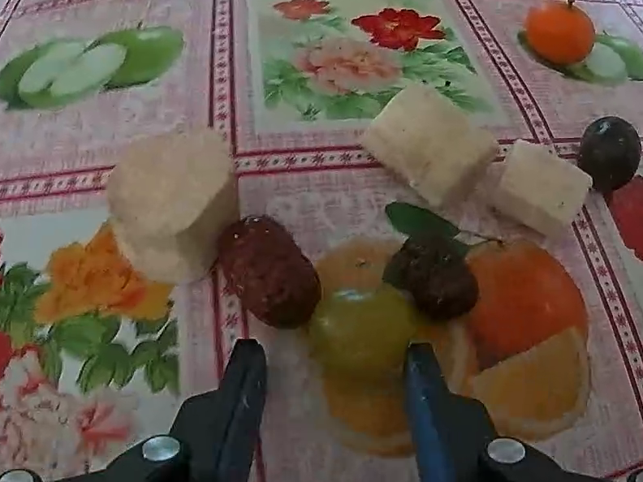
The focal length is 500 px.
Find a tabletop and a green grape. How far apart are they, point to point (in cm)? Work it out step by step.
Tabletop: at (195, 19), depth ≈ 20.3 cm
Green grape: at (363, 331), depth ≈ 11.8 cm
Difference across the image ≈ 13.6 cm
Depth difference = 20.3 - 11.8 = 8.5 cm
Distance = sqrt(difference across the image^2 + depth difference^2) = sqrt(13.6^2 + 8.5^2) = 16.0 cm
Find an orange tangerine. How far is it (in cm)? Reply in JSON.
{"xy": [560, 31], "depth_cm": 19.6}
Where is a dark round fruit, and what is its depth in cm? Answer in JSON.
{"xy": [609, 152], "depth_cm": 15.8}
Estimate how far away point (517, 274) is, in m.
0.149
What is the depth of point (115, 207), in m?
0.118
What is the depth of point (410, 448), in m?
0.119
